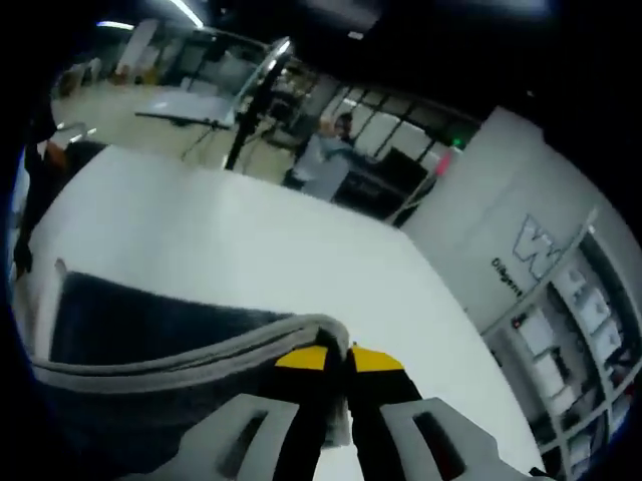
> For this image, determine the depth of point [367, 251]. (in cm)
Looks like 59.6 centimeters.
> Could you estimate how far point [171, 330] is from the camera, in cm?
The depth is 16.5 centimeters.
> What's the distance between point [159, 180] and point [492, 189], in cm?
It's about 269.3 centimeters.
